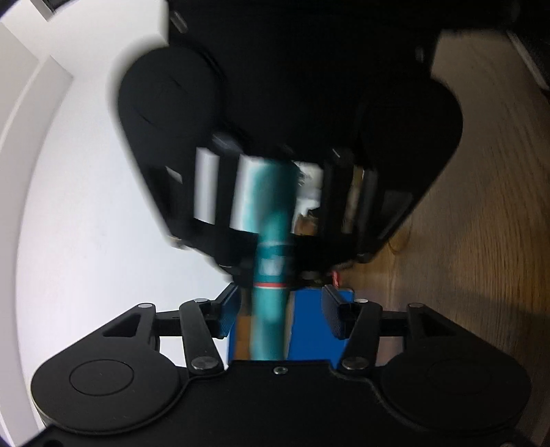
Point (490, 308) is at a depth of 5 inches.
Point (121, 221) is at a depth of 37 inches.
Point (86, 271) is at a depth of 37 inches.
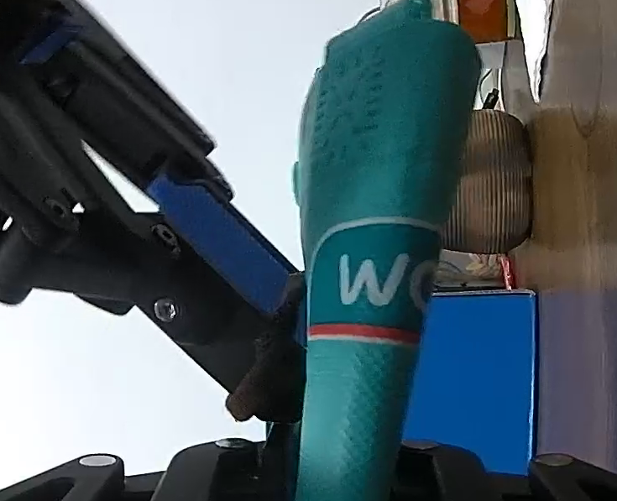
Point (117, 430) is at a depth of 33 inches.
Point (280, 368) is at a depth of 5 inches.
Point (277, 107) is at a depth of 33 inches.
